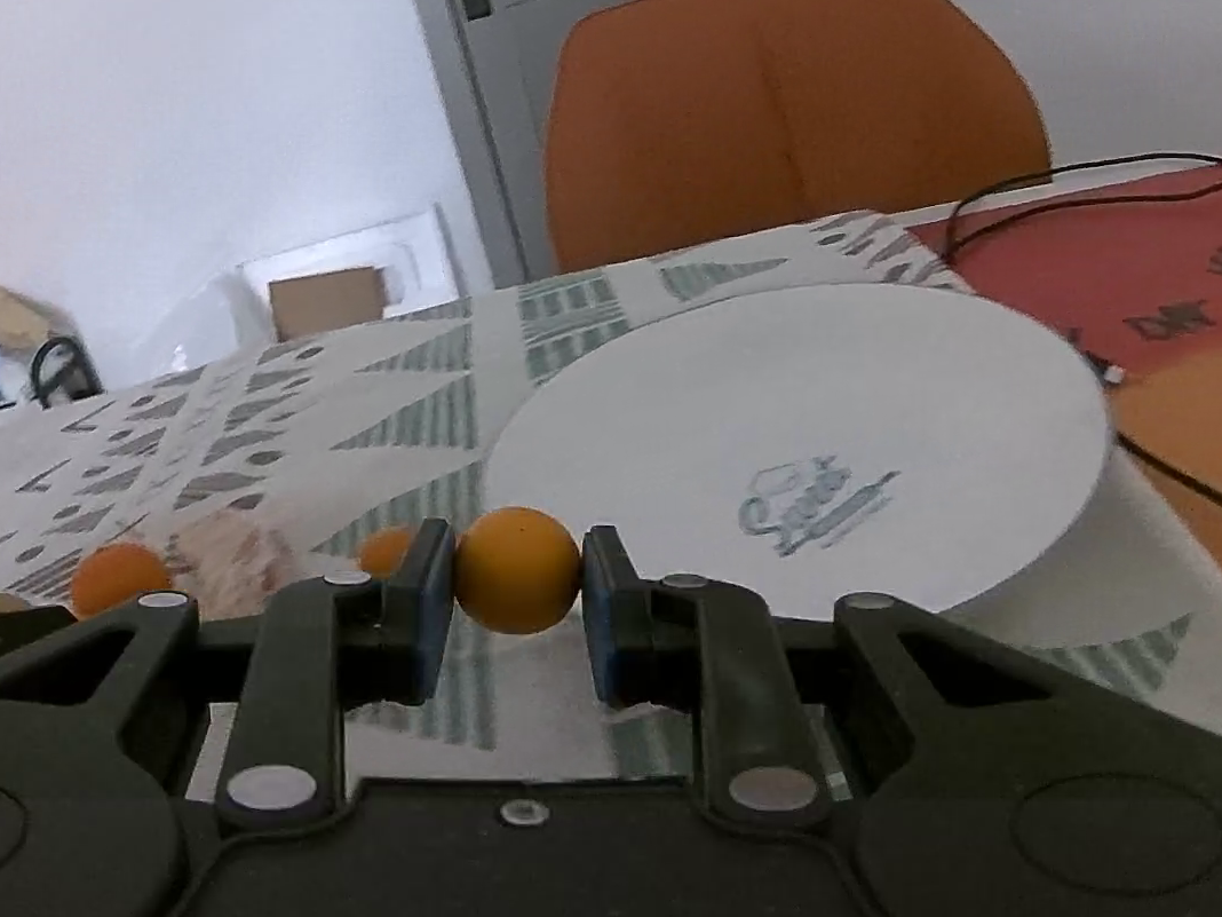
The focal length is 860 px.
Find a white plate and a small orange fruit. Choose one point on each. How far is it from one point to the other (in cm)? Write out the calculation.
White plate: at (815, 447), depth ≈ 30.4 cm
Small orange fruit: at (515, 560), depth ≈ 12.0 cm
Difference across the image ≈ 11.0 cm
Depth difference = 30.4 - 12.0 = 18.4 cm
Distance = sqrt(difference across the image^2 + depth difference^2) = sqrt(11.0^2 + 18.4^2) = 21.4 cm
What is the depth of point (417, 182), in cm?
176.4
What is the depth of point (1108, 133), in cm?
89.9
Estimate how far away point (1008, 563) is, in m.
0.18
